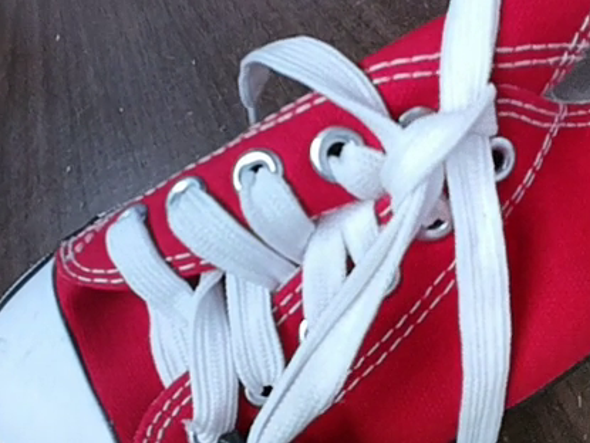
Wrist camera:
(1) 6.6 cm — is the spot at (258, 270) closer than that to the camera? Answer yes or no.
Solution: no
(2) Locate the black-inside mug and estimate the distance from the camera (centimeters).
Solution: no black-inside mug in this image
(3) Say the depth of the spot at (36, 435). In centimeters, please. A rough figure will do.
Solution: 9
(4) Depth to the toe cap, please. In centimeters, please. A rough figure will do.
Solution: 10
